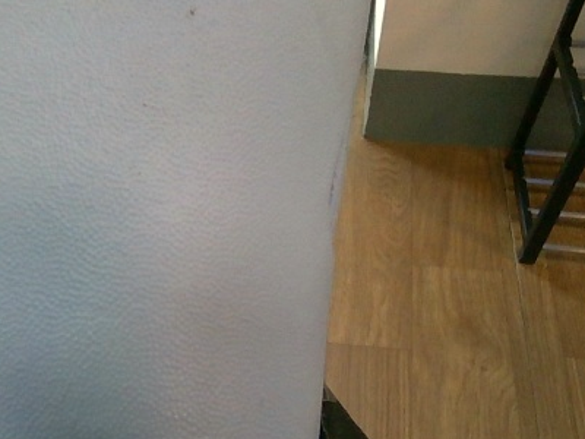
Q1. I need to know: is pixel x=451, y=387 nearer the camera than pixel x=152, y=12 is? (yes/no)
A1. no

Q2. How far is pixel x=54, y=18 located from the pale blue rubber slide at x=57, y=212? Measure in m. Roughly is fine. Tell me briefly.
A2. About 0.02 m.

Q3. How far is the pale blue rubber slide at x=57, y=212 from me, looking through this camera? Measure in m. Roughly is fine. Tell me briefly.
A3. Roughly 0.06 m from the viewpoint.

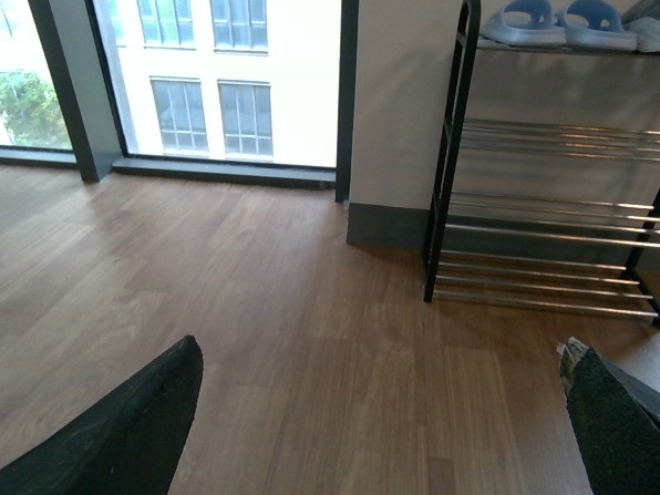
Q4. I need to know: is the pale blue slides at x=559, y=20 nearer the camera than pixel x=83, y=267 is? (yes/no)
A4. yes

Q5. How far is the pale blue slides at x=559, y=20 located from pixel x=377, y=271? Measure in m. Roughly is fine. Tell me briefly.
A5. About 0.61 m.

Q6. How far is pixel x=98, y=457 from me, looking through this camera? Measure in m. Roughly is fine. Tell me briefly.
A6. Roughly 0.06 m from the viewpoint.

